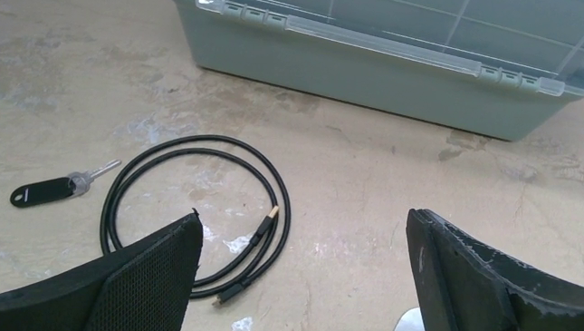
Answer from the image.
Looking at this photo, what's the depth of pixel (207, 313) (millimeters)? About 320mm.
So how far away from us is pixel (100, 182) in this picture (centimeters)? Somewhere near 37.3cm.
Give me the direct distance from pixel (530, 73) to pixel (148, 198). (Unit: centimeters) Approximately 37.2cm.
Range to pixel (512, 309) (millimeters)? The depth is 68mm.
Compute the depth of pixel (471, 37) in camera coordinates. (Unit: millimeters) The camera is 330mm from pixel (471, 37).
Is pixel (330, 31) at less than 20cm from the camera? No
